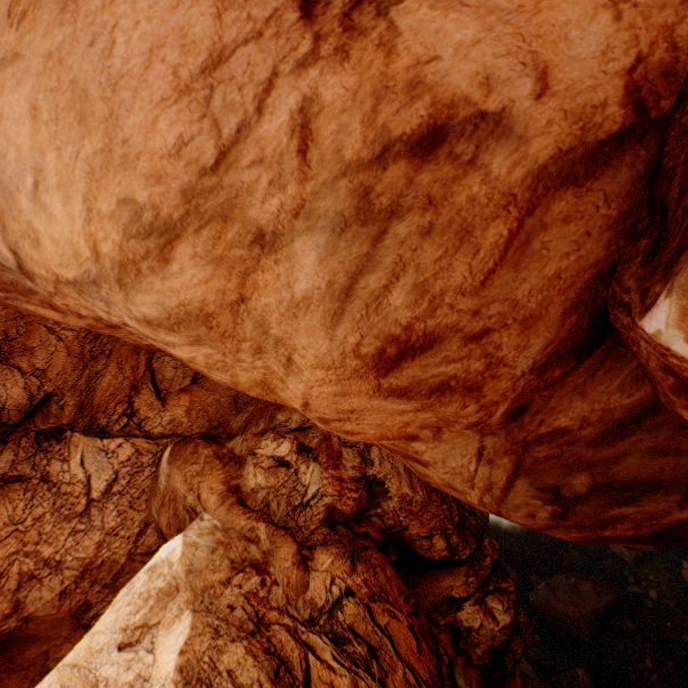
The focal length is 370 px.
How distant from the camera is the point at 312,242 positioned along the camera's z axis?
5.33 meters

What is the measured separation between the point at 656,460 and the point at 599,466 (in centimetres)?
84

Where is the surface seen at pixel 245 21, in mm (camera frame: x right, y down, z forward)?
(-1252, -4092, 4756)

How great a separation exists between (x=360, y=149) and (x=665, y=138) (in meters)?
3.52

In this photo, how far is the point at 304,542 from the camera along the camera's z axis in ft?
39.8

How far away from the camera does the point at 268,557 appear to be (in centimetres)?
1119

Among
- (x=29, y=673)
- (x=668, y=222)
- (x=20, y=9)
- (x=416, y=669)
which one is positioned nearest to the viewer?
(x=668, y=222)

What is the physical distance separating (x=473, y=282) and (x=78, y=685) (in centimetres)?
1232

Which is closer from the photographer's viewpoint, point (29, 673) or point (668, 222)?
point (668, 222)

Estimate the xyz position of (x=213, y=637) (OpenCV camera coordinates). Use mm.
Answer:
(-3281, 7363, 9015)

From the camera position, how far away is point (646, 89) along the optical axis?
4.25 m

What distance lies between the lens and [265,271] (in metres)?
5.64

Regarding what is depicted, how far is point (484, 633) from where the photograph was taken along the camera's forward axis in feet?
41.0

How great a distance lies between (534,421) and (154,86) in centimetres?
779

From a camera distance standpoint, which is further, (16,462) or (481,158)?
(16,462)

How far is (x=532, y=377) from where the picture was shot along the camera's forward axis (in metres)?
5.93

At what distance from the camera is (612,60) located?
167 inches

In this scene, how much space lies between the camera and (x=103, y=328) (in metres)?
10.9

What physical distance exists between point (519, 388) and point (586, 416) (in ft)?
4.37

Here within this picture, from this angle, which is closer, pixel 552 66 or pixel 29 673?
pixel 552 66

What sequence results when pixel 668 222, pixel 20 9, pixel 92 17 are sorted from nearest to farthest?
pixel 668 222 → pixel 92 17 → pixel 20 9

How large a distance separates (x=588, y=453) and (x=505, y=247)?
4388 mm

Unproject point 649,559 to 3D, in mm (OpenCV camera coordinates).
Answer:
(17837, 12575, 20892)
